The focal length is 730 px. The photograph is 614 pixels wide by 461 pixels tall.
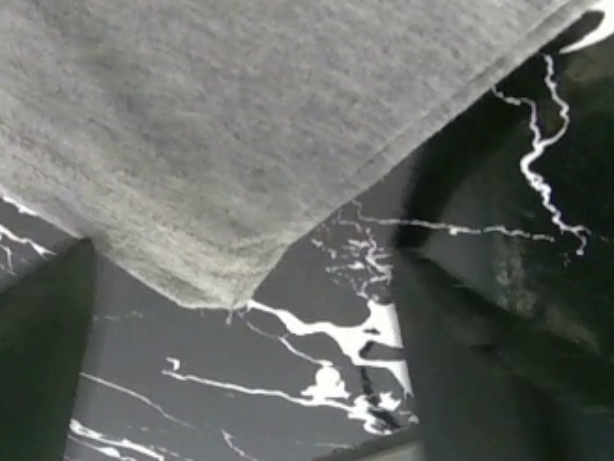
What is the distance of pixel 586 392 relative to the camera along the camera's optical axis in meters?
0.079

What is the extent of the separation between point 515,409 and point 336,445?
0.155m

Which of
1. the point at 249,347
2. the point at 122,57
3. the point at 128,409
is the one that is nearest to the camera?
the point at 122,57

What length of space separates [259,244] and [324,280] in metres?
0.020

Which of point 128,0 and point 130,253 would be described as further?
point 130,253

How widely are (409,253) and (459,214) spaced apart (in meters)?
0.015

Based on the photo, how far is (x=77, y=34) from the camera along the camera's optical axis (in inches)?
4.56

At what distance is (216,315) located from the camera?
183mm

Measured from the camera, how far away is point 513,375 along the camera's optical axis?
0.087 m

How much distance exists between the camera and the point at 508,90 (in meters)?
0.115

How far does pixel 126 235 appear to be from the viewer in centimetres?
15.8

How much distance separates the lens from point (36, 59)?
12.1 cm

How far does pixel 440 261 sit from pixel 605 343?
0.148 feet

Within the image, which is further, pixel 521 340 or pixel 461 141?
pixel 461 141

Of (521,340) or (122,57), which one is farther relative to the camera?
(122,57)

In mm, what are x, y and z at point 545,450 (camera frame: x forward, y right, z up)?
(78, 24, -22)

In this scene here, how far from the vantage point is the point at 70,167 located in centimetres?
14.3

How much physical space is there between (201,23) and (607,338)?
112 millimetres

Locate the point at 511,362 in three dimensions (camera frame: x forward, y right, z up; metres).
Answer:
(0.090, 0.024, -0.015)

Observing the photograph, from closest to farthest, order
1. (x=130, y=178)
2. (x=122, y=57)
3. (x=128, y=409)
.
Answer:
(x=122, y=57) < (x=130, y=178) < (x=128, y=409)

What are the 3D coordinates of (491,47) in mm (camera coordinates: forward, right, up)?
(106, 27, 27)

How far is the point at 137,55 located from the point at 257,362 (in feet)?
0.344

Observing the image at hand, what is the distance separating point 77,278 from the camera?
0.129 m
